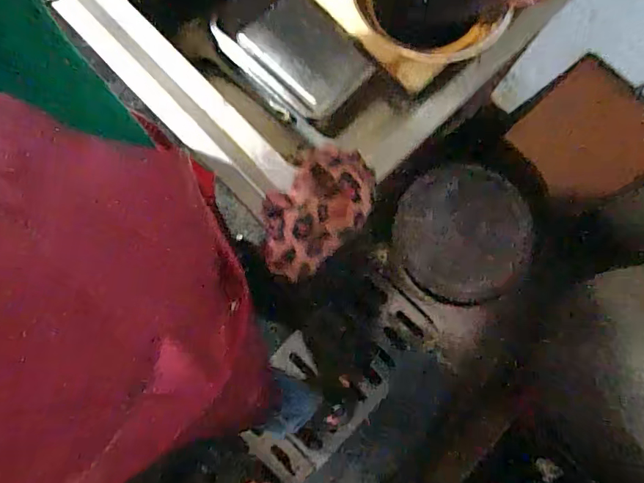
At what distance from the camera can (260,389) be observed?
4.443ft

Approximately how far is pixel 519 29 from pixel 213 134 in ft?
1.447

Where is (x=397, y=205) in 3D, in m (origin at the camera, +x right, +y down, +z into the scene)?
(0.201, -0.098, 1.258)

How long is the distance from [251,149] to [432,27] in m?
0.289

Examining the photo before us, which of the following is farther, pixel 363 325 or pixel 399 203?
pixel 363 325

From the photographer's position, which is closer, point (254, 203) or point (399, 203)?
point (254, 203)

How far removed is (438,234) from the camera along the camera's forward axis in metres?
1.229

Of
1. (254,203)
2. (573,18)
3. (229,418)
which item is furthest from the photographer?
(229,418)

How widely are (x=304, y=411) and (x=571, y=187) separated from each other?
92.2 cm

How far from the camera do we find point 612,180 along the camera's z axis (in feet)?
3.721

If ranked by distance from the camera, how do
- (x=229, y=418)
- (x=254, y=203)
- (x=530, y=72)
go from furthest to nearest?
(x=229, y=418) > (x=530, y=72) > (x=254, y=203)

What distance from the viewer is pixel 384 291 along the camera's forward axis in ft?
4.558

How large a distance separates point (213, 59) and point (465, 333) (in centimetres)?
95.4

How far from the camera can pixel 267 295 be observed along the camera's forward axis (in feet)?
4.706

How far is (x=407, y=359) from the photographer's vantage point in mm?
1368

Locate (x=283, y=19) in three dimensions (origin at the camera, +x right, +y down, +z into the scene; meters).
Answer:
(-0.070, -0.404, 0.828)

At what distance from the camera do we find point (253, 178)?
60.8 cm

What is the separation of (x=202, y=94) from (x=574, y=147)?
94.2cm

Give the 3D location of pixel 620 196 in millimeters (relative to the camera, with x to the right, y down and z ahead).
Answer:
(715, -111, 1134)

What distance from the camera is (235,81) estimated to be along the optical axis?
90.0 cm

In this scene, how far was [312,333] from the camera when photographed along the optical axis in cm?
140.5

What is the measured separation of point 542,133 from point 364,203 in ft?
2.692

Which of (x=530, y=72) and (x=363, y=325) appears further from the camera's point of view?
(x=363, y=325)
